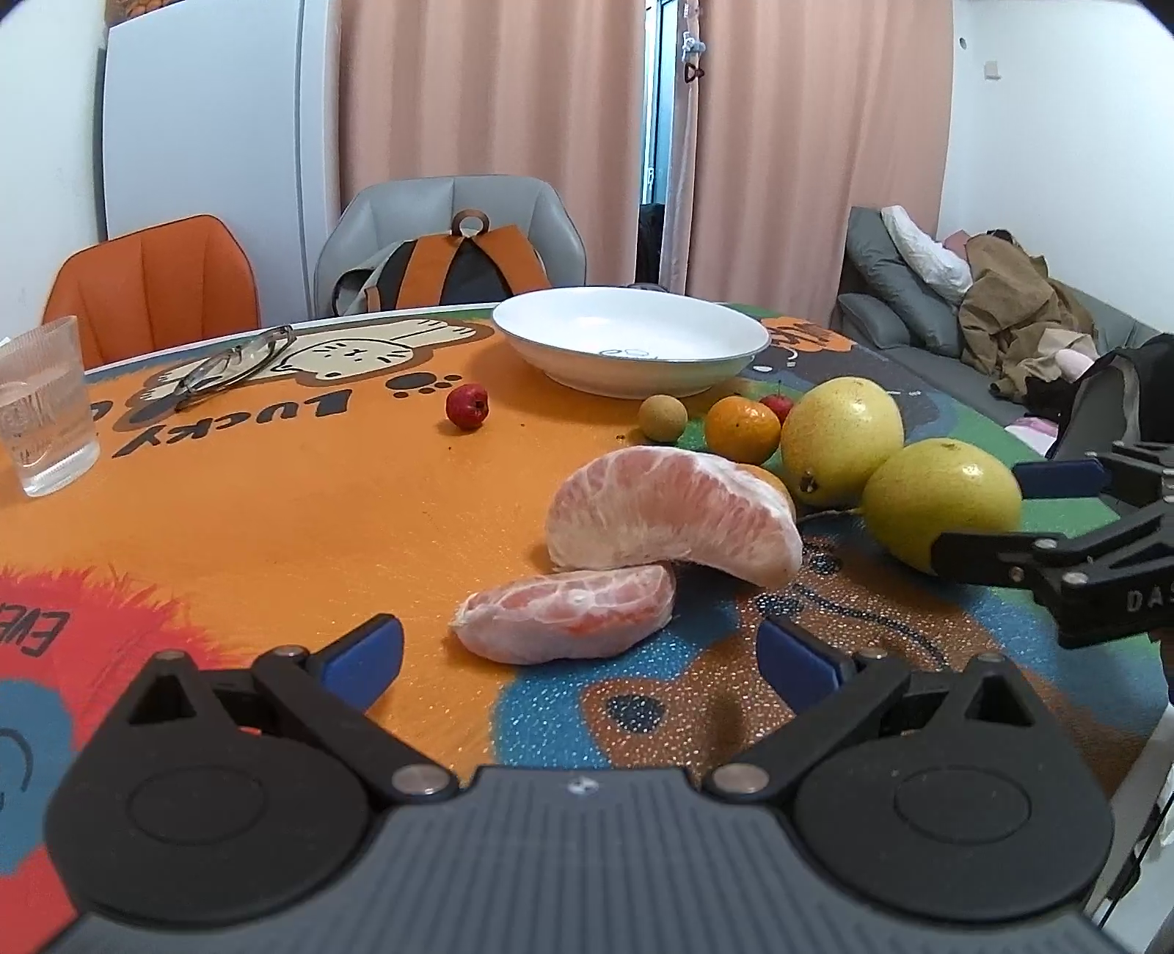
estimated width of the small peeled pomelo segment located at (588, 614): 26 mm
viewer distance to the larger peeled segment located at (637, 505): 186 mm
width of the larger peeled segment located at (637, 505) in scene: 37 mm
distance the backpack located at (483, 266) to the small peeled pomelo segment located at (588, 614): 763 mm
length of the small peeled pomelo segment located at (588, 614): 71 mm
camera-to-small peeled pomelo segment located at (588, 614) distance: 156 mm
